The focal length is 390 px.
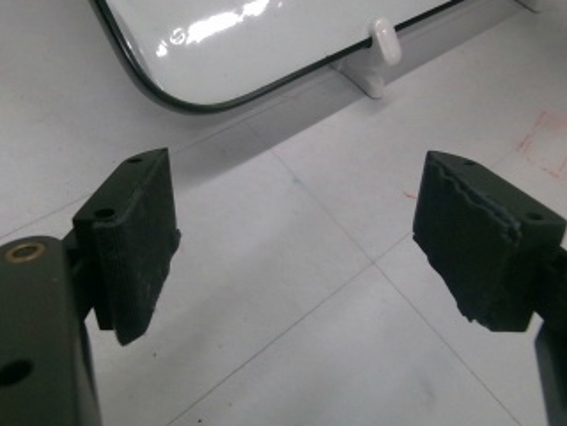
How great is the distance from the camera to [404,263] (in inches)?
6.46

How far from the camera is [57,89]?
18.5 centimetres

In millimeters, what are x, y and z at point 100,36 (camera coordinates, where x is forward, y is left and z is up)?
(208, 101, 97)

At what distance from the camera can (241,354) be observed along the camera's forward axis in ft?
0.445

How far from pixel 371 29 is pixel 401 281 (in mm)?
119

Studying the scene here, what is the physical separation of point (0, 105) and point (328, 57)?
0.507 ft

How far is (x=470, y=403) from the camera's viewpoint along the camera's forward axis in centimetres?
13.9

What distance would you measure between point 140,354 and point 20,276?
73 millimetres

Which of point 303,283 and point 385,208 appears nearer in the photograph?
point 303,283

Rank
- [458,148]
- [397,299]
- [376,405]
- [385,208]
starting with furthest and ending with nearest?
[458,148]
[385,208]
[397,299]
[376,405]

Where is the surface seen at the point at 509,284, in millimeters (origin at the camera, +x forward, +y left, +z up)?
(79, -46, -15)

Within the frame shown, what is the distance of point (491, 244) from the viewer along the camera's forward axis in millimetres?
80

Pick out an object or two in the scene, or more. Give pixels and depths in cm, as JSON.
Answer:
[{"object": "white clip", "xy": [383, 45], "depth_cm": 18.6}]

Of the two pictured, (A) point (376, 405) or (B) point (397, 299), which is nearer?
(A) point (376, 405)

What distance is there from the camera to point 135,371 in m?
0.128

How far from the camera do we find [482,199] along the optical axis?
0.273ft

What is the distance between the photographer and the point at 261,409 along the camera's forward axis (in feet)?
0.419

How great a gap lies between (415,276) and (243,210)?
7.7cm
